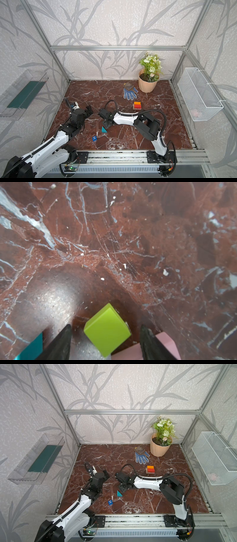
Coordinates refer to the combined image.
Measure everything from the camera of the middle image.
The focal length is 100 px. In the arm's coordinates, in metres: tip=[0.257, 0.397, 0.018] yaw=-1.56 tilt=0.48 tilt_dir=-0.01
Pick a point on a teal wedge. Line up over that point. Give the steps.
Teal wedge: pixel (31, 348)
Spot straight below the gripper: (103, 329)
Gap right in the picture ≈ -0.059 m
Gap up in the picture ≈ -0.010 m
Picture right, in the arm's axes = (cos(yaw), sin(yaw)) = (cos(-1.56), sin(-1.56)) = (0.011, -1.000)
Picture up, in the arm's axes = (-sin(yaw), cos(yaw)) = (1.000, 0.011)
Move = gap right × picture right + gap up × picture up = -0.059 × (0.011, -1.000) + (-0.010) × (1.000, 0.011) = (-0.011, 0.059) m
Target = tip + move = (0.257, 0.397) + (-0.011, 0.059) = (0.246, 0.456) m
Distance to move = √((-0.011)² + 0.059²) = 0.060 m
Already lined up (within 0.02 m)? 0.060 ≥ 0.02, so no
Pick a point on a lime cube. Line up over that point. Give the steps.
Lime cube: pixel (107, 330)
Spot straight below the gripper: (103, 329)
Gap right in the picture ≈ 0.003 m
Gap up in the picture ≈ 0.003 m
Picture right, in the arm's axes = (cos(yaw), sin(yaw)) = (cos(-1.56), sin(-1.56)) = (0.011, -1.000)
Picture up, in the arm's axes = (-sin(yaw), cos(yaw)) = (1.000, 0.011)
Move = gap right × picture right + gap up × picture up = 0.003 × (0.011, -1.000) + 0.003 × (1.000, 0.011) = (0.003, -0.003) m
Target = tip + move = (0.257, 0.397) + (0.003, -0.003) = (0.260, 0.394) m
Distance to move = √(0.003² + (-0.003)²) = 0.004 m
Already lined up (within 0.02 m)? 0.004 < 0.02, so yes
